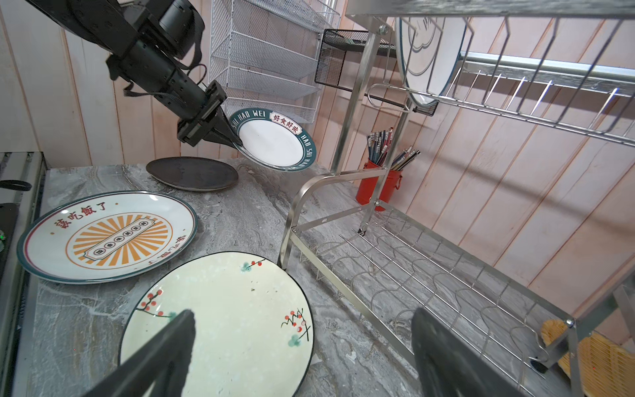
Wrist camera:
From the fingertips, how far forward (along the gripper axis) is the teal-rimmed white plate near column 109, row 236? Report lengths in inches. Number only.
8.2
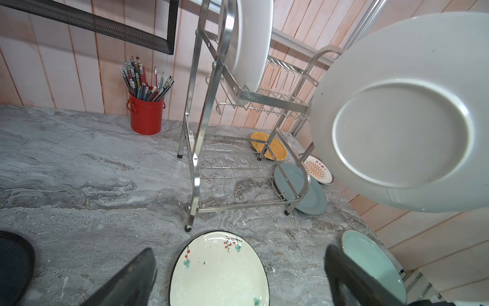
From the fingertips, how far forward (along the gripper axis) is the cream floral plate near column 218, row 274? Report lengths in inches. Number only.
6.1
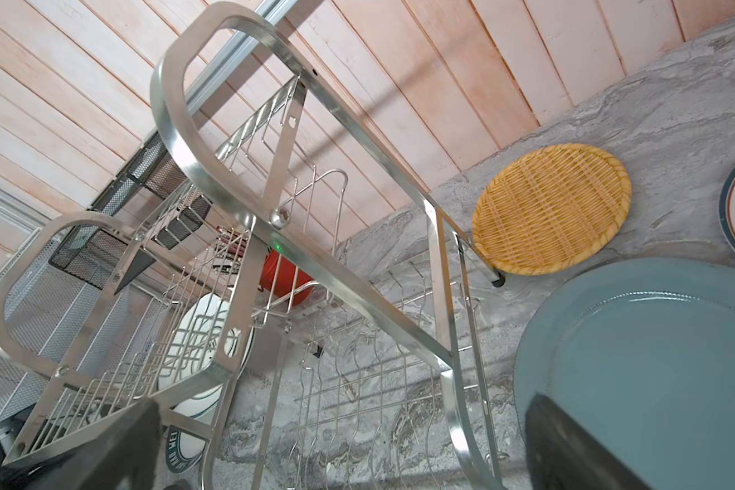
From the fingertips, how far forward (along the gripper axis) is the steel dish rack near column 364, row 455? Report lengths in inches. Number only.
8.5
